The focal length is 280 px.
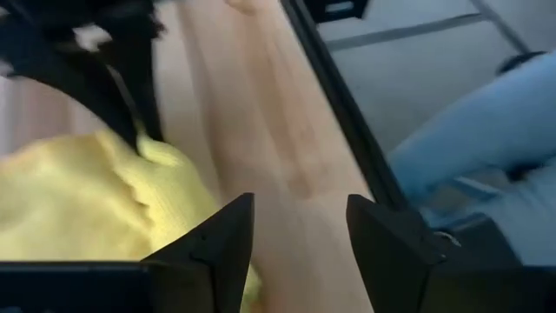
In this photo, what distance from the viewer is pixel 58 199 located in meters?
0.17

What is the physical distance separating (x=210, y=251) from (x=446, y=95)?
1.38 m

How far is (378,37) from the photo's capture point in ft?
4.34

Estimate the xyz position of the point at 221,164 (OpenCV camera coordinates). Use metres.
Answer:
(-0.041, 0.004, 0.195)

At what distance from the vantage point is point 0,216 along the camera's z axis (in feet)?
0.55

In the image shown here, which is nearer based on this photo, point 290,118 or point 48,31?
point 48,31

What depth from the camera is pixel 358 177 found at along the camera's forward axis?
196 millimetres

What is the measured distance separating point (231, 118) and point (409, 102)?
3.729 feet

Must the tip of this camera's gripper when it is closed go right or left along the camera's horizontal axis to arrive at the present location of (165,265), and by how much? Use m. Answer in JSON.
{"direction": "left", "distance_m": 0.026}

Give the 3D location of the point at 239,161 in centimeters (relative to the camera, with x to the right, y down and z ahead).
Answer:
(-2.9, 0.2, 19.7)

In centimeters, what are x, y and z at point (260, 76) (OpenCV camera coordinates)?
(-1.7, -6.7, 23.0)

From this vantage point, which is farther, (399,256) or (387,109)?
(387,109)

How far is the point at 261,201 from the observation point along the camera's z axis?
0.18m

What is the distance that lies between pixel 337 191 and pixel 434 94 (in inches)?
47.89

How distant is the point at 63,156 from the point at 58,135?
0.03 m

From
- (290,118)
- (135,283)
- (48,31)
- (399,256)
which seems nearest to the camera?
(135,283)

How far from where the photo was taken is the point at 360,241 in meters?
0.09

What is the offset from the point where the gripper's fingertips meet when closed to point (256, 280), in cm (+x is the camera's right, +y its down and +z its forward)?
(-2.4, 5.2, 5.5)

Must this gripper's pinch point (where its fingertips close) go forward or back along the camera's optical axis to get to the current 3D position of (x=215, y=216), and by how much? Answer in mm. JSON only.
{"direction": "back", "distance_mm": 25}

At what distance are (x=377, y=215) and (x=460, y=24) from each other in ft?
5.65

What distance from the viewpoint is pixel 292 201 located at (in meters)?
0.19

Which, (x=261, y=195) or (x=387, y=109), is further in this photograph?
(x=387, y=109)

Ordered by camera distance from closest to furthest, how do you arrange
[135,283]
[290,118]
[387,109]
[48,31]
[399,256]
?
[135,283] < [399,256] < [48,31] < [290,118] < [387,109]

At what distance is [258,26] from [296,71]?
0.06 m

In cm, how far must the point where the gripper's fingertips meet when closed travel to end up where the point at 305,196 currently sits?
7.9

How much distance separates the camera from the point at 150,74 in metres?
0.17

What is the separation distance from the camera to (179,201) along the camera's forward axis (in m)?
0.17
